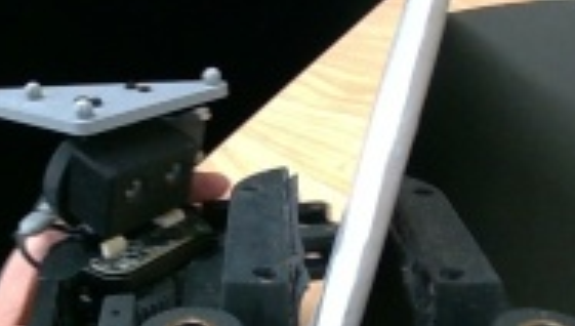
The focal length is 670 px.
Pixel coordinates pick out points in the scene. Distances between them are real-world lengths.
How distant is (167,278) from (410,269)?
0.539 feet

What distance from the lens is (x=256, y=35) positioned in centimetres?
101.9

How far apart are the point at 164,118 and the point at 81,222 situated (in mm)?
48

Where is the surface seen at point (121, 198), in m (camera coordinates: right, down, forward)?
(-0.056, 0.012, 0.226)

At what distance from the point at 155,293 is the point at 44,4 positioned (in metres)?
0.78

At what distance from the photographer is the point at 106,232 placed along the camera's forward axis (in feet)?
0.75

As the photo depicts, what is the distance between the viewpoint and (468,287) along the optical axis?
0.249 ft

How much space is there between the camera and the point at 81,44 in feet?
3.06

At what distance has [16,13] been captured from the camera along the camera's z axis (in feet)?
2.93

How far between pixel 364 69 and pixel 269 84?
0.56 m

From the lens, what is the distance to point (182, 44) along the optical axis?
983 mm

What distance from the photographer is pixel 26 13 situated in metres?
0.90

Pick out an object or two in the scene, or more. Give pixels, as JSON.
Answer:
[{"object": "thin white cover", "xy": [376, 198]}]

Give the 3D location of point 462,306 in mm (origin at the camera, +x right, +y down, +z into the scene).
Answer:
(20, 16, 76)

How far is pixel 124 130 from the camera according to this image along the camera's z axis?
23.4 centimetres
